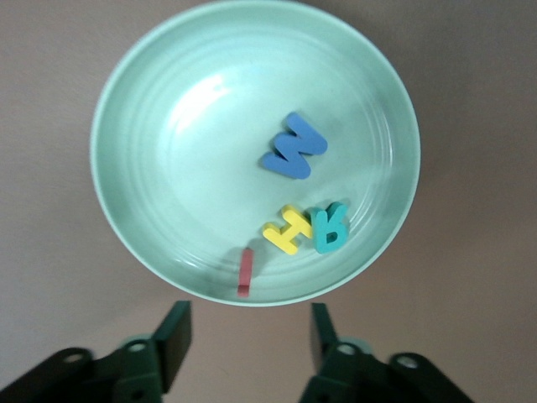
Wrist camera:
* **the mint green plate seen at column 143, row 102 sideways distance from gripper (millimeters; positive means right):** -66
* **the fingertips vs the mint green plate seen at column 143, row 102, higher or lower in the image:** lower
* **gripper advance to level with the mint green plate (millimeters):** 38
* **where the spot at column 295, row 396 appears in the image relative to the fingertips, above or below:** below
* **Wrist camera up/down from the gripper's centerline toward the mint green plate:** up
